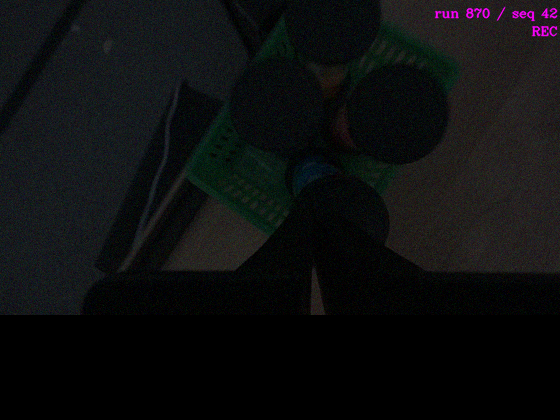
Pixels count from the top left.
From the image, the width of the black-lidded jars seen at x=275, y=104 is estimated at 42 mm.
